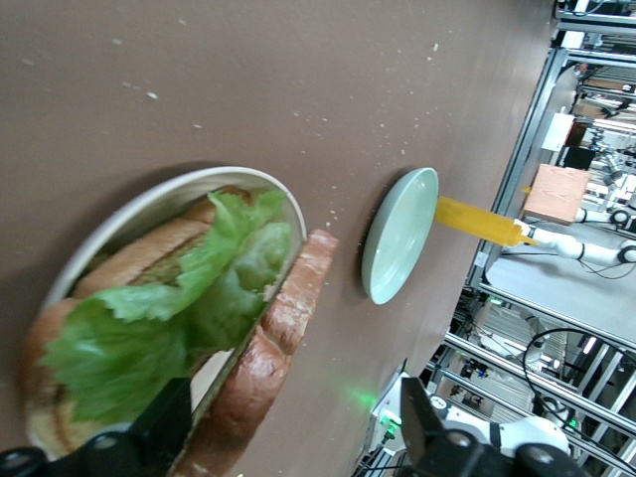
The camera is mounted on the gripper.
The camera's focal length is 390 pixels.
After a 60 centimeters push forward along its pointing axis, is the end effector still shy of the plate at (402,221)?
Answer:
No.
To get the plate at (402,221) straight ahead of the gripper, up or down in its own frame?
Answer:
Up.
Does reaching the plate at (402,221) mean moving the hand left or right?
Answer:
Right.
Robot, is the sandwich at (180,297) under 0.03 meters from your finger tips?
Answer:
No.
